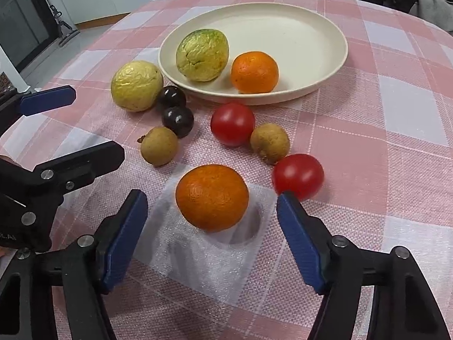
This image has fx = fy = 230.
**Question:** In a 1x2 grid whose cells are indexed by decreasing x, which cell contains the cream plate at 308,49, column 1 or column 0?
**Answer:** column 0

**Question:** Viewed in portrait after an anticlockwise quarter-turn, does the cream plate at 308,49 lie toward the bottom or top?
**Answer:** top

